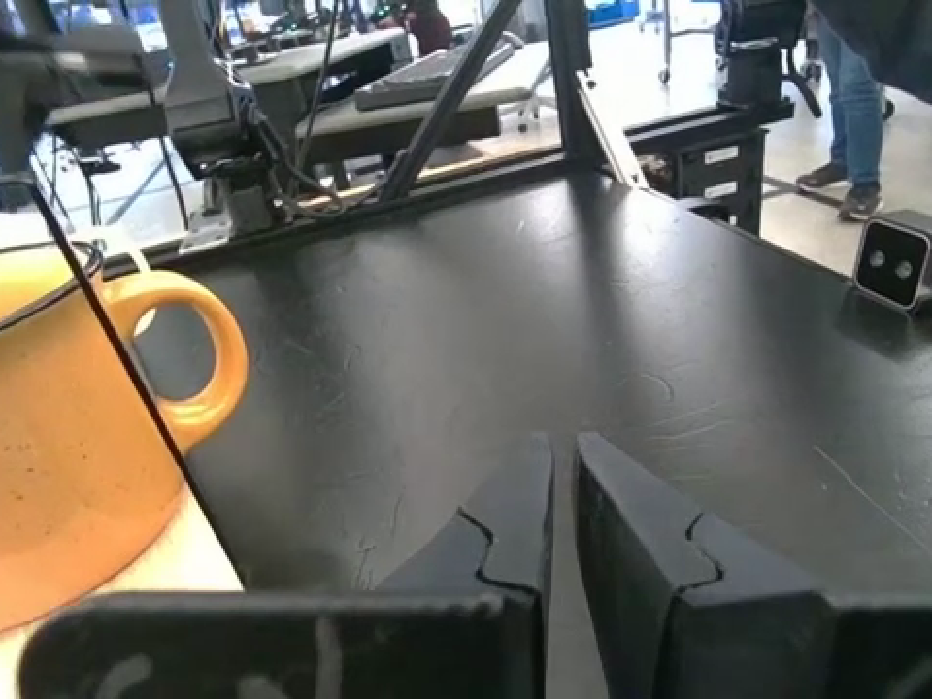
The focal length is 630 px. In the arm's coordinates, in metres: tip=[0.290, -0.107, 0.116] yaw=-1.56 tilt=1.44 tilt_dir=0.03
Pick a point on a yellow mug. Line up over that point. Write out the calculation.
Yellow mug: pixel (30, 478)
Spot straight below the gripper: below the picture
Gap right in the picture ≈ -0.166 m
Gap up in the picture ≈ 0.066 m
Picture right, in the arm's axes = (cos(yaw), sin(yaw)) = (cos(-1.56), sin(-1.56)) = (0.011, -1.000)
Picture up, in the arm's axes = (-sin(yaw), cos(yaw)) = (1.000, 0.011)
Move = gap right * picture right + gap up * picture up = -0.166 * (0.011, -1.000) + 0.066 * (1.000, 0.011) = (0.064, 0.167) m
New position = tip + move = (0.290, -0.107) + (0.064, 0.167) = (0.354, 0.060) m
Length of the move = sqrt(0.064^2 + 0.167^2) = 0.179 m
Lined up before the move (within 0.02 m)? 0.179 >= 0.02, so no
